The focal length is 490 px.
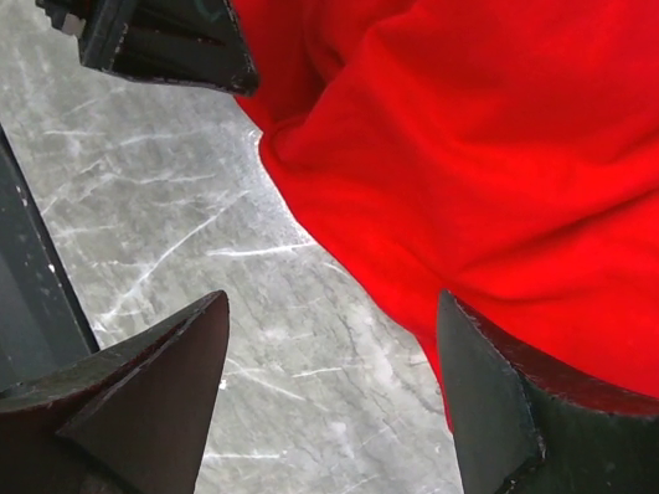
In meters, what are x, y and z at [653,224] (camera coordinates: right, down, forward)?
(0.150, -0.011, 0.218)

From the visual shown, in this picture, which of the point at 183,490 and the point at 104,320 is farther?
the point at 104,320

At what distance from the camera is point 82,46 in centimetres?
19.2

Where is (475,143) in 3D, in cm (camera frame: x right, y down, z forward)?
(6.0, -4.2, 19.7)

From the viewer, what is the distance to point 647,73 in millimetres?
172

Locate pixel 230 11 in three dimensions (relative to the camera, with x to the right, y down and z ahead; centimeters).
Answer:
(-4.3, -10.2, 21.1)

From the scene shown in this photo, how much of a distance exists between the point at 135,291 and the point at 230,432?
11.1 centimetres

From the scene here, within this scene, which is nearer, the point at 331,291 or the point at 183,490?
the point at 183,490

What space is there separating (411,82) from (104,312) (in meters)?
0.258

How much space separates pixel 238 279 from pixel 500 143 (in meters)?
0.178

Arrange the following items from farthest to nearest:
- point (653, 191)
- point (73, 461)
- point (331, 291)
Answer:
point (331, 291)
point (653, 191)
point (73, 461)

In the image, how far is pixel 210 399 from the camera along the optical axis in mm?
131

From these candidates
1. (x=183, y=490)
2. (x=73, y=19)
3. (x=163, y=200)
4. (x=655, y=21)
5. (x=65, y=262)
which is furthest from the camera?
(x=65, y=262)

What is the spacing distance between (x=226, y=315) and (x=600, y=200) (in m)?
0.162

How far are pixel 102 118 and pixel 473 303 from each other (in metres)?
0.270

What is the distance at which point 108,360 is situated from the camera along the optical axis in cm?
9.4

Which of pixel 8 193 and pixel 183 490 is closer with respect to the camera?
pixel 183 490

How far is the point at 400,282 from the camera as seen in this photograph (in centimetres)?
25.1

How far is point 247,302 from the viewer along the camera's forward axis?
0.304 meters

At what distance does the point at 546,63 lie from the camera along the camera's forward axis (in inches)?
6.52

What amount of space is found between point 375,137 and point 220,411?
0.657ft

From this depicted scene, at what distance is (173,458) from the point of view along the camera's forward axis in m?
0.104

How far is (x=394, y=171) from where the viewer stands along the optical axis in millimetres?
229
